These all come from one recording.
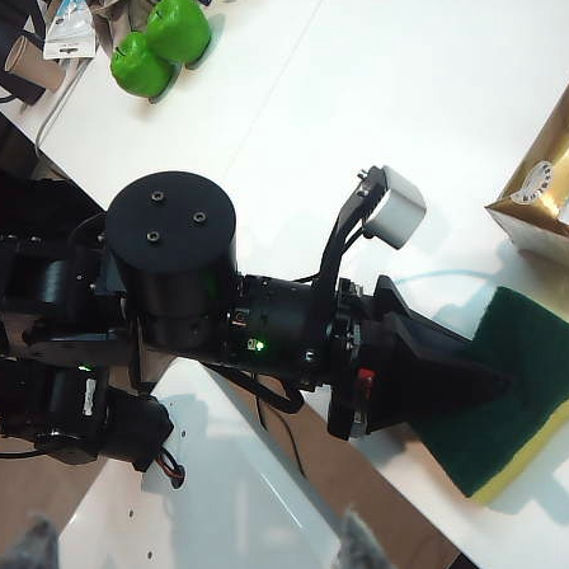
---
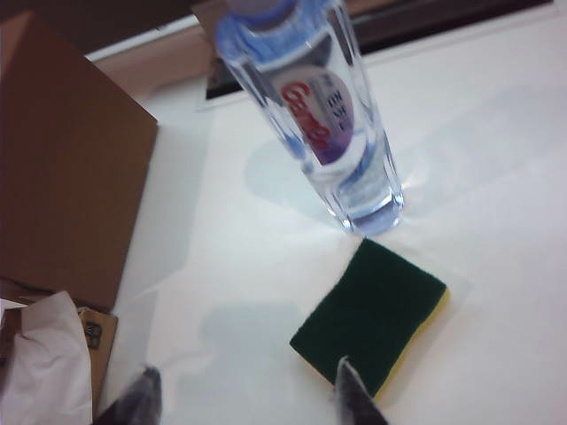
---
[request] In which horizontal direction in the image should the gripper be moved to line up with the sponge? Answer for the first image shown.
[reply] Right.
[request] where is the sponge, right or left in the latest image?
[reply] Right.
